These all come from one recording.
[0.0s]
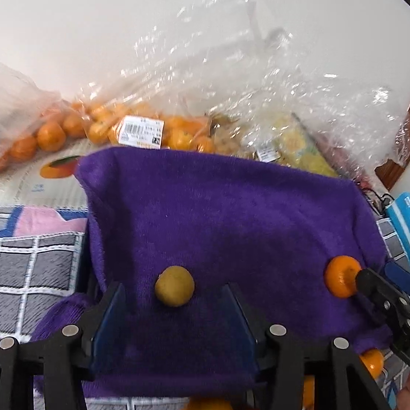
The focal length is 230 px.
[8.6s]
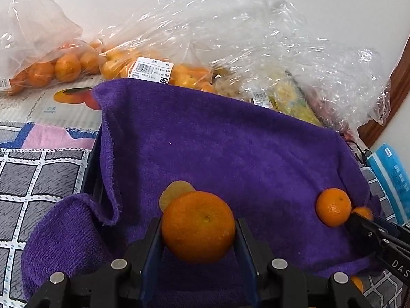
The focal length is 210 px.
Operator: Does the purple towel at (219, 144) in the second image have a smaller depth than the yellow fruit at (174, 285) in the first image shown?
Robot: No.
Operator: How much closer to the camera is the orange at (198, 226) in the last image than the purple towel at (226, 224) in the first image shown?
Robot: 11.3 centimeters.
